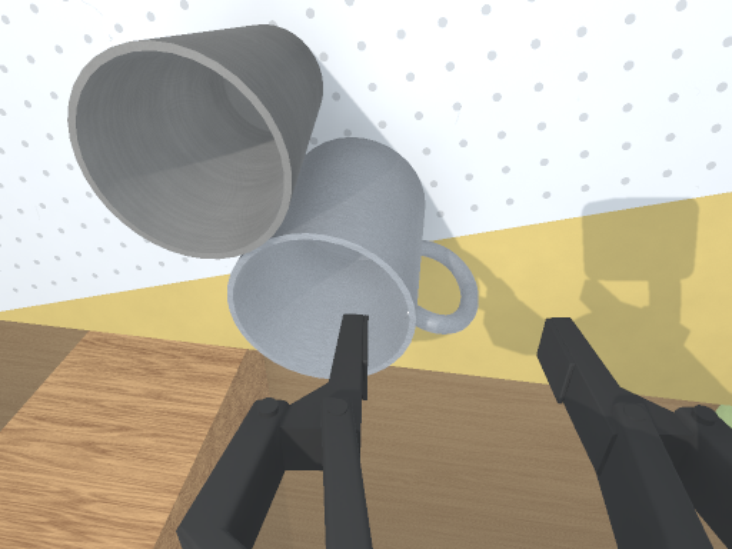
Operator: Would you say the cup located at (198,135) lies more than 10 cm from where the camera is?
Robot: yes
Operator: What's the length of the vector from the point at (475,483) to the cup located at (198,135) in cm? Tell me briefly.
Robot: Estimated: 192.9 cm.
Operator: From this vantage point, how far off is the mug located at (338,280) in cm? Tell me briefly.
Robot: Depth: 30.7 cm.
Operator: Depth estimate for the point at (198,306), please. Use cm. Tell me briefly.
Robot: Around 38.6 cm.
Operator: Do you think the point at (475,483) or the point at (396,535) is closer to the camera? Tell me briefly.
Robot: The point at (475,483) is closer.
Operator: I'm trying to figure out how much farther back the point at (571,528) is than the point at (443,153). Any idea in cm? Tell me briefly.
Robot: Estimated 168.4 cm.
Operator: What is the Euclidean distance between the point at (674,372) and the mug located at (338,280) in cm? Tell me briefly.
Robot: Somewhere around 26.7 cm.
